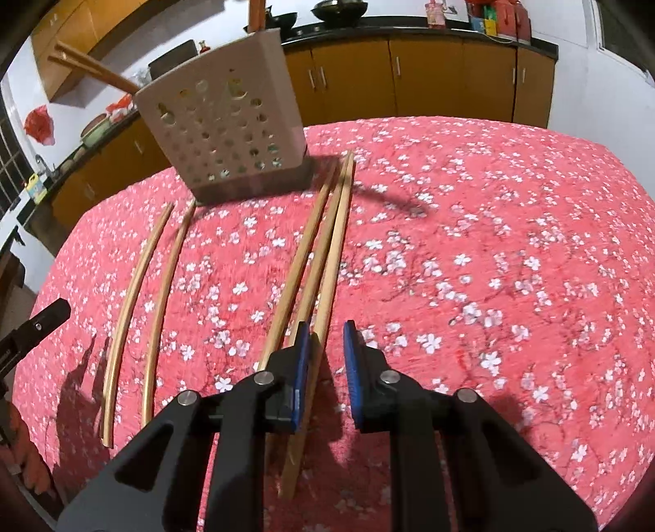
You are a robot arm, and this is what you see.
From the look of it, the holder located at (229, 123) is 16.2 centimeters from the camera.
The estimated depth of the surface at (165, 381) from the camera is 12.6 centimeters.
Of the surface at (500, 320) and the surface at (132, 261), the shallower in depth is the surface at (500, 320).
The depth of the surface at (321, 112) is 112.3 centimeters.
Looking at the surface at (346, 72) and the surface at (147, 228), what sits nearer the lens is the surface at (147, 228).
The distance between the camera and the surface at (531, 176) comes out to 17.9 centimeters.
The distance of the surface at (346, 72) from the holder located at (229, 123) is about 114.4 centimeters.
